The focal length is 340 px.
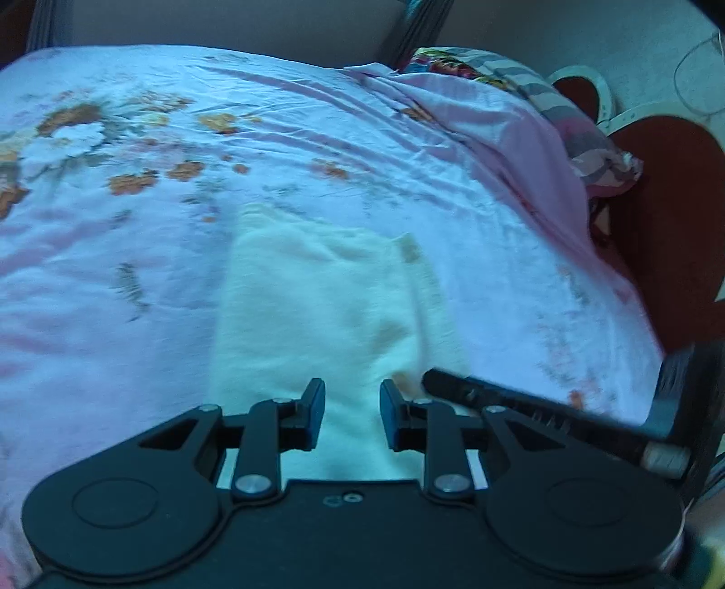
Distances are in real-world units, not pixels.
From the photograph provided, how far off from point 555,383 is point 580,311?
250mm

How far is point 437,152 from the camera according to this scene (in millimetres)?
664

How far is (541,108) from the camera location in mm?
673

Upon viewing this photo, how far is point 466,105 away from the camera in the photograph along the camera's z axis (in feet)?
2.177

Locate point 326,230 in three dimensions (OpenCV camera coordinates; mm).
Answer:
(-29, -81, 352)

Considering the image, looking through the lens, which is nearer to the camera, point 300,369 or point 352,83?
point 300,369

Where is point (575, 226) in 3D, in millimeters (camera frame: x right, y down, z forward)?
(553, -202, 694)

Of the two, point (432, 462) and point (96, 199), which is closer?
point (432, 462)

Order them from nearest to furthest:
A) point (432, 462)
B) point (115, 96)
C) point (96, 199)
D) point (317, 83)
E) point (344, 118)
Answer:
point (432, 462) → point (96, 199) → point (115, 96) → point (344, 118) → point (317, 83)

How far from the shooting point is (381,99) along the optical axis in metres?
0.800

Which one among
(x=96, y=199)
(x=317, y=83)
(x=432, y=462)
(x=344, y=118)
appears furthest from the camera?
(x=317, y=83)

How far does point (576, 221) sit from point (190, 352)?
860 millimetres

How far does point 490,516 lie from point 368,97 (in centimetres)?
94.6

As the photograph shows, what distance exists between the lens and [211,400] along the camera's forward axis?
20.6cm

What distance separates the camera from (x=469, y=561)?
4.0 cm

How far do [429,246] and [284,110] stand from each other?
0.385 m

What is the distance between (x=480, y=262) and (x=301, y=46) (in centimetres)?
158.9

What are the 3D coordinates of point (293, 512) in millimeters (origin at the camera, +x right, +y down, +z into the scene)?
(-11, 38, 53)

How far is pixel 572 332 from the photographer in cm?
47.3

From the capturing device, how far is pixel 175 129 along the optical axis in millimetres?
389

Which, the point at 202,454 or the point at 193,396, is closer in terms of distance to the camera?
the point at 202,454

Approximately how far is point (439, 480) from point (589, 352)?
556 mm

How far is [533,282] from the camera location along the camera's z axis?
500mm
